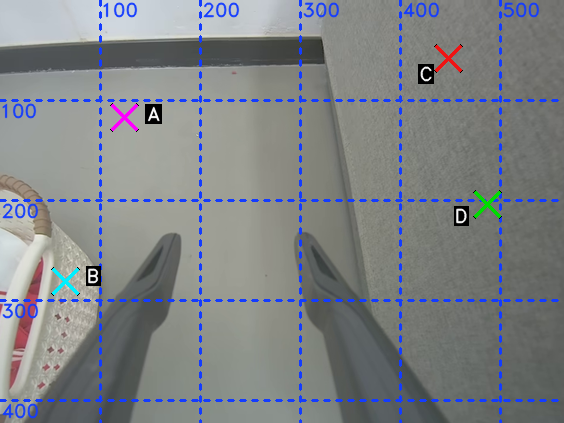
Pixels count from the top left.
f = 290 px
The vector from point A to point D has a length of 48.3 centimetres.
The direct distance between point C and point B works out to 31.5 centimetres.
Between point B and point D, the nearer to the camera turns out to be point D.
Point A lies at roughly 43.8 centimetres from the camera.
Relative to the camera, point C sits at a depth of 15.9 centimetres.
